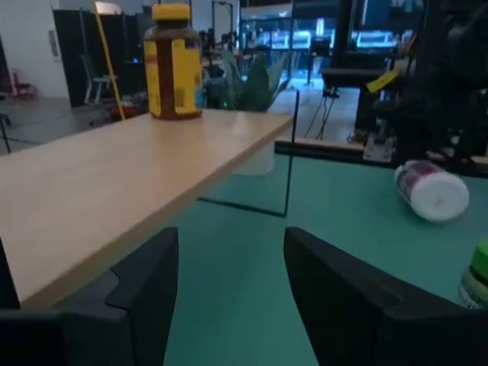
In the gripper's forward direction, the gap from the tips to the white bottle measures 291 millimetres.
The side offset from the fingertips to the white bottle works out to 282 millimetres to the right.
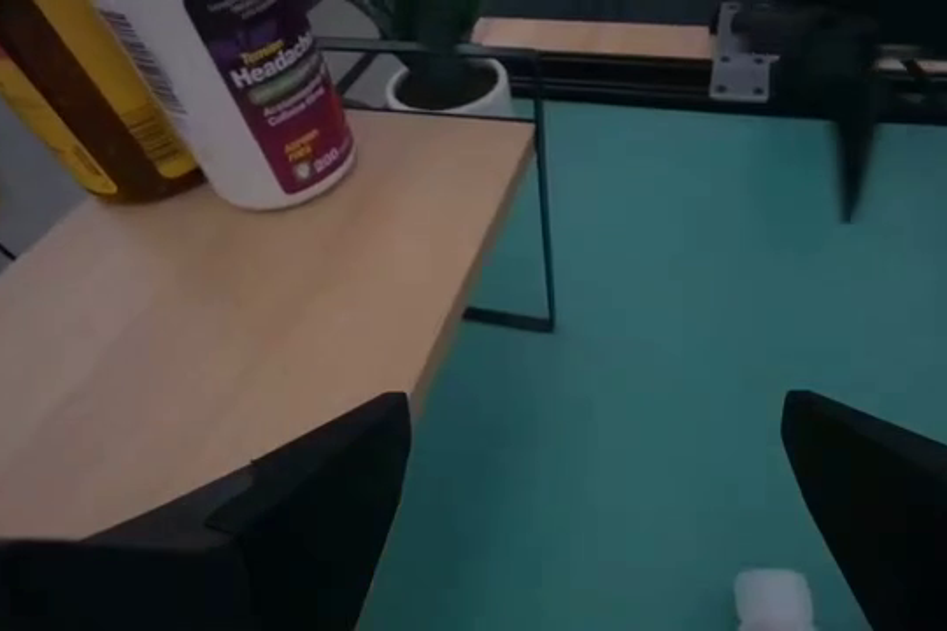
In the gripper's forward direction, the gap from the tips to the white bottle @ column 228, row 60 measures 113 millimetres.
The side offset from the fingertips to the purple label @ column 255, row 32 works out to 109 millimetres to the left.
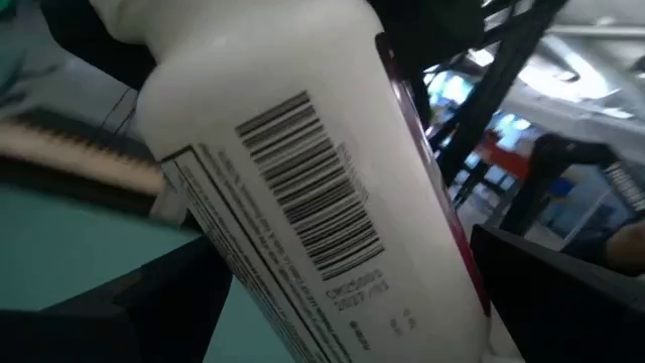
The side offset from the fingertips to the white bottle works out to 18 millimetres to the left.
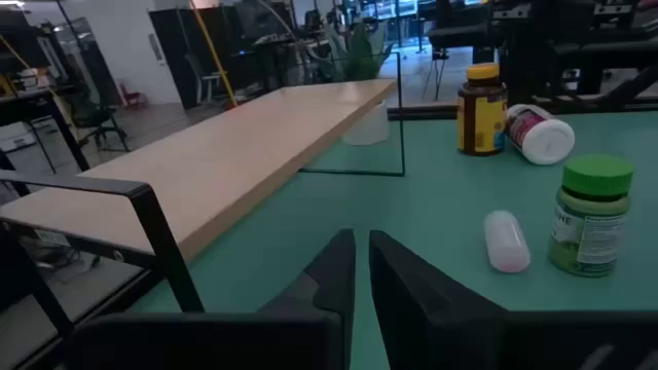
The side offset from the fingertips to the white bottle @ column 540, row 134 works out to 268 millimetres to the right.
